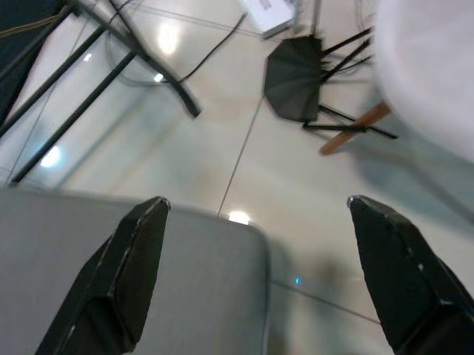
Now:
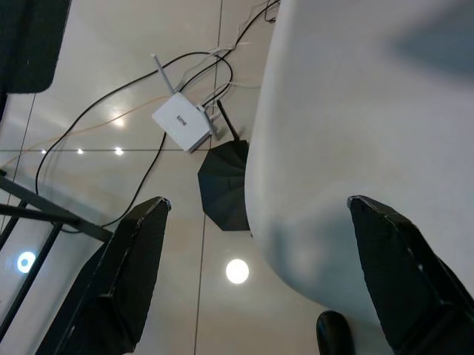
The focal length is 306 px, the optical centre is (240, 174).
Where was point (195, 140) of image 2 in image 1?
[272, 26]
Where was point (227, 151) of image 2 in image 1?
[301, 43]
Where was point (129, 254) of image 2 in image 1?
on the gripper
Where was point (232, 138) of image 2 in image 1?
[308, 35]
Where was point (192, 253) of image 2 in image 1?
[239, 128]
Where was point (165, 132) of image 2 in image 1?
[245, 12]
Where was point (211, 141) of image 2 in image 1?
[286, 33]
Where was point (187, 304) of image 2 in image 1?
[223, 170]
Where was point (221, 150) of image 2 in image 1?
[294, 41]
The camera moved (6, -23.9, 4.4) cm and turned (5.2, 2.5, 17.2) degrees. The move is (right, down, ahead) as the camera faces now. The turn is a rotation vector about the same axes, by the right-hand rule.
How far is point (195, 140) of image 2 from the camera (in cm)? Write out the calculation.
In image 1: (272, 26)
Lens distortion: small
Corrected for the turn = (272, 26) rotated by (-5.2, -2.5, -17.2) degrees = (218, 58)
Shift in y = 58 - 140 = -82 px
Pixels from centre = 58 - 174 = -116 px
Depth = (focal length * move down - pixels from centre * move ahead) / shift = (306 * (-23.9) - (-116) * 4.4) / (-82) = (-7313.4 - (-510.4)) / (-82) = -6803 / (-82) = 83.0 cm
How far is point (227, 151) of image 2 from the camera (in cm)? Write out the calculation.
In image 1: (301, 43)
Lens distortion: small
Corrected for the turn = (301, 43) rotated by (-5.2, -2.5, -17.2) degrees = (250, 65)
Shift in y = 65 - 151 = -86 px
Pixels from centre = 65 - 174 = -109 px
Depth = (focal length * move down - pixels from centre * move ahead) / shift = (306 * (-23.9) - (-109) * 4.4) / (-86) = (-7313.4 - (-479.6)) / (-86) = -6833.8 / (-86) = 79.5 cm
